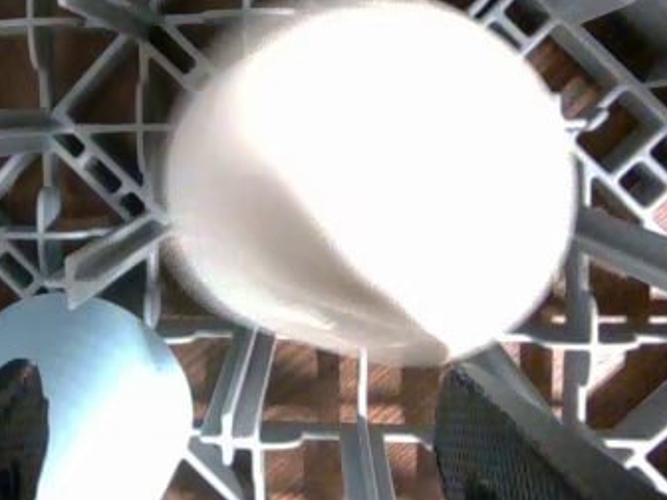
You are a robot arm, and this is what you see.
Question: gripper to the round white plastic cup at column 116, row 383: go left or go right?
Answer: Left

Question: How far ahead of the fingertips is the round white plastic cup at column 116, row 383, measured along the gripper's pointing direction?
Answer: 6.4 cm

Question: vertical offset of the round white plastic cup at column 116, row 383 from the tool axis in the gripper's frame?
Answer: Down: 5.8 cm

